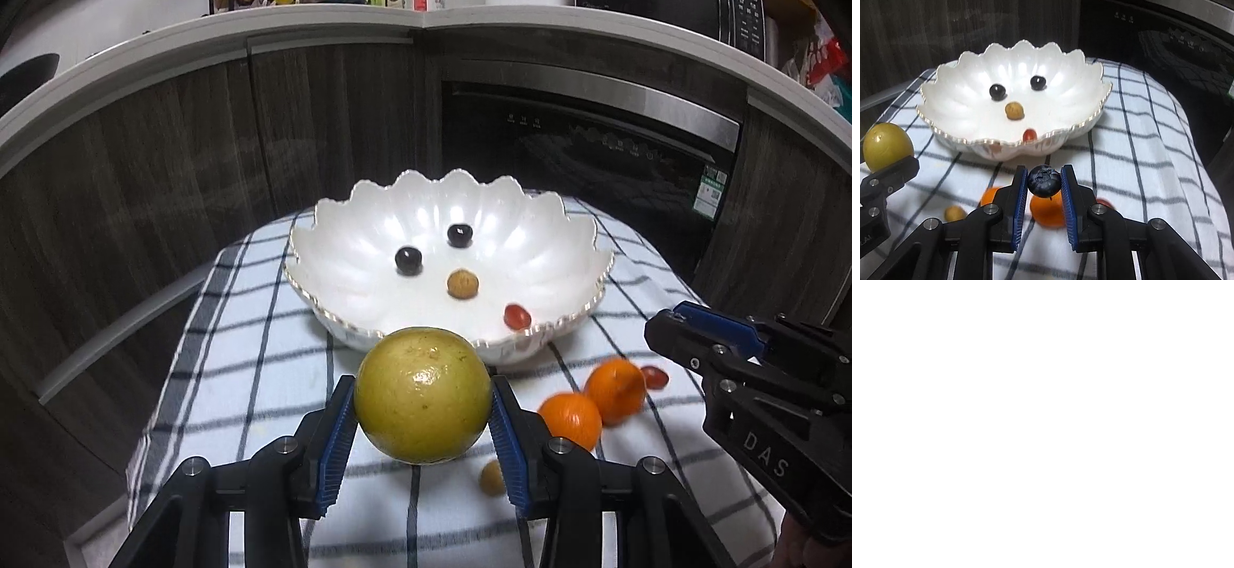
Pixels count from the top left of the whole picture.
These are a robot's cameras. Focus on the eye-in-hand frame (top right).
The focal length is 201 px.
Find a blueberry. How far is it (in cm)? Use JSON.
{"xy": [1044, 180], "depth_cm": 10.9}
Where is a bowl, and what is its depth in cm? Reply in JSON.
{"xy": [963, 94], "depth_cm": 34.0}
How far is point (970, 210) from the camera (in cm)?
19.1
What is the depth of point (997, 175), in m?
0.231
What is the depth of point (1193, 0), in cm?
28.9
